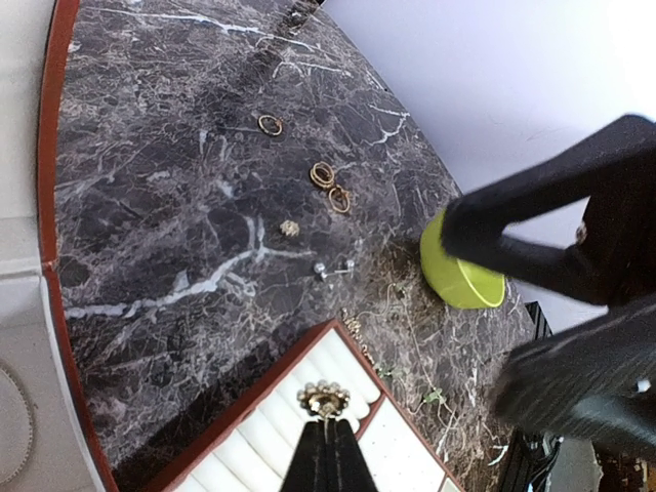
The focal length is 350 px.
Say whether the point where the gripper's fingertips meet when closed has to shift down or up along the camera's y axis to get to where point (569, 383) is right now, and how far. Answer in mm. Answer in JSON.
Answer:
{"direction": "up", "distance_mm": 34}

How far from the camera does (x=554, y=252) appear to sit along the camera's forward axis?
10.1cm

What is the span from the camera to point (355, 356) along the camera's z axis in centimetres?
20.8

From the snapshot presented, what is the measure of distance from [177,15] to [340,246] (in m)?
0.27

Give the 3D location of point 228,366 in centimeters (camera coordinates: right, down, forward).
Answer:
(-4.9, 6.3, 17.7)

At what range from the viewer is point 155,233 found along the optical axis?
0.595 ft

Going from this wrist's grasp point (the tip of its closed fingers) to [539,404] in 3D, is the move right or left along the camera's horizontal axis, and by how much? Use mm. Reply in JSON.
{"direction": "right", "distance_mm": 31}

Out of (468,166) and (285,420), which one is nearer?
(285,420)

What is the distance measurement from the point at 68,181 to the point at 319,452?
7.11 inches

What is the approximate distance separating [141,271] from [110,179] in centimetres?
5.8

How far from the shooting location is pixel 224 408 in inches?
6.50

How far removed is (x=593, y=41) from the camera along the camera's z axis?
1.160ft

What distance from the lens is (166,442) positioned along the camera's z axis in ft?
0.45

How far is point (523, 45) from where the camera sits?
0.42 m

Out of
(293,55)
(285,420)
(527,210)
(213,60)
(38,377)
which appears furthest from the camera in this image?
(293,55)

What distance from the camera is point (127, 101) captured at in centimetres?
20.0

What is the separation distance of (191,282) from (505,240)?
156 millimetres

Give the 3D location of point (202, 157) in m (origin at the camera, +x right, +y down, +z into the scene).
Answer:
(-0.079, -0.061, 0.224)

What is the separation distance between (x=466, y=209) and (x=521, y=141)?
524mm

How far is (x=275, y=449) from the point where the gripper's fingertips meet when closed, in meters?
0.07

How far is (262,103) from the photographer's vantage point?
29.0 centimetres

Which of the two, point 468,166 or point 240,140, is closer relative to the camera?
point 240,140

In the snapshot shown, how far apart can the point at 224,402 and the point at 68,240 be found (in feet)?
0.38

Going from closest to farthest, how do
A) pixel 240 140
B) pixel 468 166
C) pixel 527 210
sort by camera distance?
pixel 527 210
pixel 240 140
pixel 468 166

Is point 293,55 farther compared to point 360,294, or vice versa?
point 293,55

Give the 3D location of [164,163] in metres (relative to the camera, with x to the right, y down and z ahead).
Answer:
(-0.097, -0.053, 0.203)

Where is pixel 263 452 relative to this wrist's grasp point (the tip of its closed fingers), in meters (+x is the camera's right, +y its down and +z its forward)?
(-0.028, 0.042, 0.052)
